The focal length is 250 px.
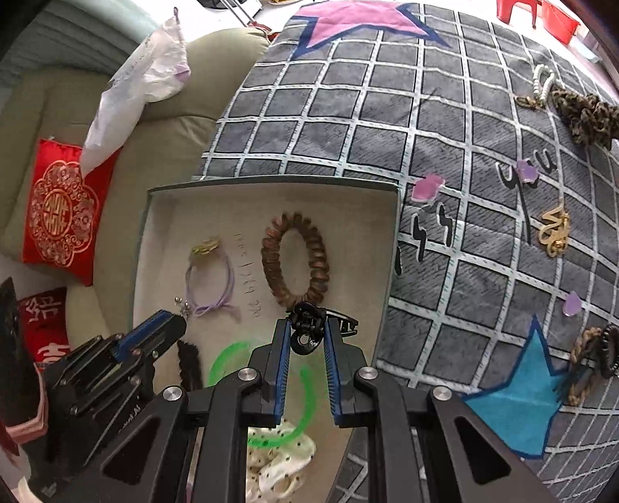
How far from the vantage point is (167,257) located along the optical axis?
20.4 cm

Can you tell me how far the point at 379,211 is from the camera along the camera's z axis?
0.450ft

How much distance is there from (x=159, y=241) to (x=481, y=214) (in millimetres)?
266

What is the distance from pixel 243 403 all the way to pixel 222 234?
0.464 ft

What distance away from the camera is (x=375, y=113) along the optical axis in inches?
6.31

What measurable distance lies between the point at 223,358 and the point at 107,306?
487 millimetres

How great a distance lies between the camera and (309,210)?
6.07 inches

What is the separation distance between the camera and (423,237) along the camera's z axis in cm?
13.8

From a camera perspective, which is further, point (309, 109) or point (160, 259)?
point (160, 259)

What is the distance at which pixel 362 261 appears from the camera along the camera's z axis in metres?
0.145

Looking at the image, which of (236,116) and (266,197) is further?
(236,116)

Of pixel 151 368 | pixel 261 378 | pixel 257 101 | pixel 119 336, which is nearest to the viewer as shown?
pixel 261 378

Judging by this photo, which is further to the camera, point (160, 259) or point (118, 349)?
point (160, 259)

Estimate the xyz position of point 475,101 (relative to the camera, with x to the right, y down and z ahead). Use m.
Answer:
(0.131, -0.121, 0.134)

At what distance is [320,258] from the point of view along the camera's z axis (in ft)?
0.483

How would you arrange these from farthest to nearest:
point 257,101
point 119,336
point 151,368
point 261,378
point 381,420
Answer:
point 257,101, point 119,336, point 151,368, point 261,378, point 381,420

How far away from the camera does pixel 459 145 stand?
137 millimetres

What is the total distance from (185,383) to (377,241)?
0.198 m

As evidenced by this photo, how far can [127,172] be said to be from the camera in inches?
16.79

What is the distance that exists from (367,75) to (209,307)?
0.767ft

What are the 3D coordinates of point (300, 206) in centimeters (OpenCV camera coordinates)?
(-0.6, -2.9, 15.5)

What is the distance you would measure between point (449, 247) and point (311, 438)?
0.155 meters

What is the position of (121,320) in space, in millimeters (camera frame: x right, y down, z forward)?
(-399, 140, 394)
